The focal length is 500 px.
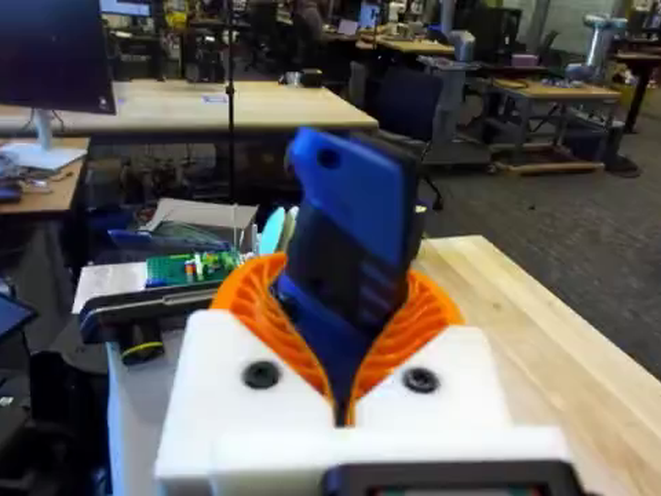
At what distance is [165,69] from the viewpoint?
3192 mm

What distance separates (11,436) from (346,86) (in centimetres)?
488.1

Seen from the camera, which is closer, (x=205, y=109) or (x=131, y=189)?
(x=205, y=109)

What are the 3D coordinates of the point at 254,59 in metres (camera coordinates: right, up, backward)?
(-0.775, 1.910, -5.084)

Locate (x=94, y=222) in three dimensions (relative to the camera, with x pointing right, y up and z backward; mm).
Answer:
(-778, 85, -1663)

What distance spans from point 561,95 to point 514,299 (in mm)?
4023

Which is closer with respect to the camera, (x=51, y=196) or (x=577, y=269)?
(x=51, y=196)

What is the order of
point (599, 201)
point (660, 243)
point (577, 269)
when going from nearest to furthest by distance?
point (577, 269) < point (660, 243) < point (599, 201)

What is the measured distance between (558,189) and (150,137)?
11.353 ft

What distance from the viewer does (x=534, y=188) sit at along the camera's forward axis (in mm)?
4273

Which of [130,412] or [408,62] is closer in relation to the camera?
[130,412]

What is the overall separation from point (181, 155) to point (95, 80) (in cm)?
175.9

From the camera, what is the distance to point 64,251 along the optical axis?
61.67 inches

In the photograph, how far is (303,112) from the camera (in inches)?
103.15

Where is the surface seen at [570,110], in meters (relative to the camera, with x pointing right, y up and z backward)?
(2.417, 1.382, -5.028)

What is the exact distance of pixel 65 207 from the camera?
1245 mm

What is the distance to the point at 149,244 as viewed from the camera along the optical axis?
1.073 metres

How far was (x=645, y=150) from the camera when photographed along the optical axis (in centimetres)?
567.4

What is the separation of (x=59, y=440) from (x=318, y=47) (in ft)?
17.339

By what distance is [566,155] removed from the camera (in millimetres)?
4932

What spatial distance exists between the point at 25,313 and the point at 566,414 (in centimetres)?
69.8

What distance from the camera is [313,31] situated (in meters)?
5.061

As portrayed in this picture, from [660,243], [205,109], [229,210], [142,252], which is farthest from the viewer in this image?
[660,243]
